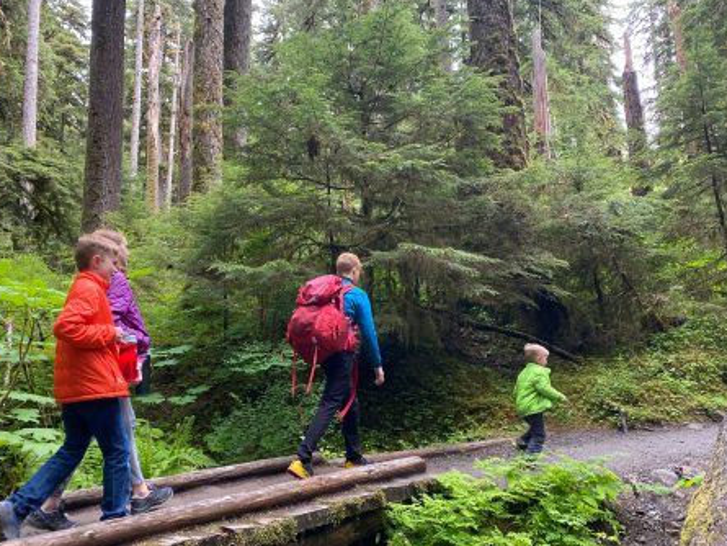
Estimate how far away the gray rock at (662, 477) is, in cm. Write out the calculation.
Opposite edges: (651, 472), (677, 479)
True size: about 27.7 cm
Size in pixels = sqrt((677 - 651)^2 + (479 - 472)^2) = 27 px
Focal length: about 640 px
Distance from the camera = focal length * true size / size in pixels = 640 * 27.7 / 27 = 656.6 cm
